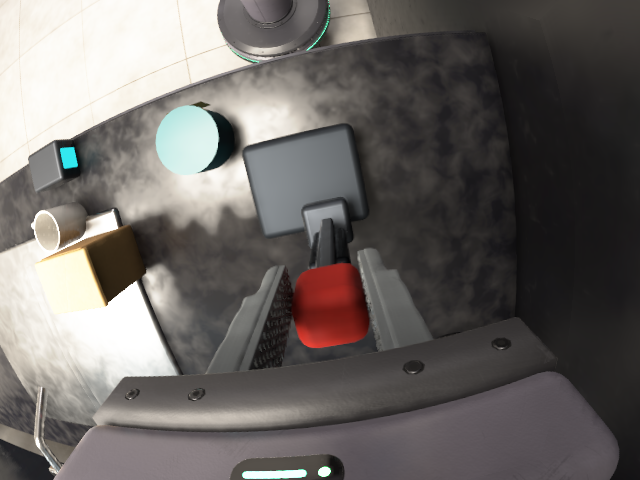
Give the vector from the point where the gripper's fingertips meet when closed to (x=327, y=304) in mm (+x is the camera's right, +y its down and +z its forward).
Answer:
(0, 11, -27)

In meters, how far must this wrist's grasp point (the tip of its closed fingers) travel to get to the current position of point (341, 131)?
0.287

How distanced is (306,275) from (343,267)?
0.072 feet

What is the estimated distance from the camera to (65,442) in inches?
30.72

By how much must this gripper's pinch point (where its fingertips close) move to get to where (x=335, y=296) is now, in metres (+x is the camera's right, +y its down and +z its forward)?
(0.004, 0.007, -0.026)

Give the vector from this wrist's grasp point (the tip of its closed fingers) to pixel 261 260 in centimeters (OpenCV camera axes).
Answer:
(-10.3, 1.4, 36.1)

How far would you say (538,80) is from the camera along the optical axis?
1.111ft

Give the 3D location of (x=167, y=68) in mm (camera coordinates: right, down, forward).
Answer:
(-714, -803, 1258)

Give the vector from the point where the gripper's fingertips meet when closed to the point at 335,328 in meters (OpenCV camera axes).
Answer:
(0.005, 0.024, -0.024)

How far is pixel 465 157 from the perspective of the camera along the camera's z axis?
486 mm

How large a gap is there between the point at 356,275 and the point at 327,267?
0.020m

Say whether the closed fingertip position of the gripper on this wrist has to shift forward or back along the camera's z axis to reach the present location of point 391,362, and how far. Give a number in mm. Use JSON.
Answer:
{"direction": "back", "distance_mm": 118}

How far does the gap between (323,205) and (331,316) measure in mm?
257

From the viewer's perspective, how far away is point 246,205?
1.705 feet

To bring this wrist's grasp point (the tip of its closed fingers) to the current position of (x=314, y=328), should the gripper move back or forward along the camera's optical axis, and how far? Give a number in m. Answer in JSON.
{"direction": "back", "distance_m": 0.024}

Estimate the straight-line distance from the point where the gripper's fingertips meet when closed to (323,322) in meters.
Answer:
0.032

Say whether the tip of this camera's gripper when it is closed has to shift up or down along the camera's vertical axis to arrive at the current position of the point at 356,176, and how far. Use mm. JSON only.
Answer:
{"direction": "up", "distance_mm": 107}

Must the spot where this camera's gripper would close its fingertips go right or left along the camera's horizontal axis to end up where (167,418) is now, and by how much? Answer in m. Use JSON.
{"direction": "left", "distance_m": 0.037}

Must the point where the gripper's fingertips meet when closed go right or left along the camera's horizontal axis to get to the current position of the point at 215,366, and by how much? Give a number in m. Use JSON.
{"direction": "left", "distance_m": 0.037}

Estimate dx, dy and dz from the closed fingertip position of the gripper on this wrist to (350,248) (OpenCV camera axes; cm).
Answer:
(4.7, -0.7, 35.1)
